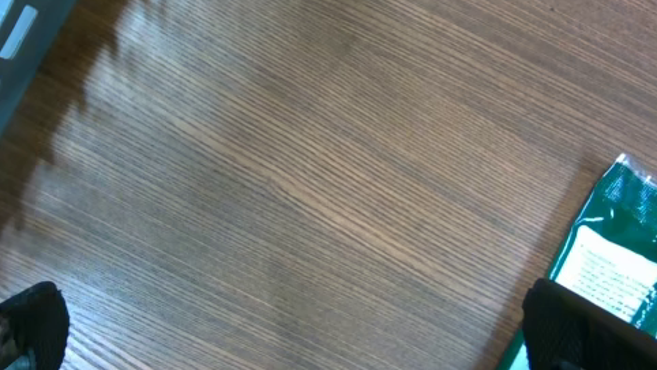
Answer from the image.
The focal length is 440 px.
What left-right shift would put the TCP in line with the green package? Reply in plain English.
Seen from the wrist camera, the green package is offset from the fingertips by 19.9 cm to the right.
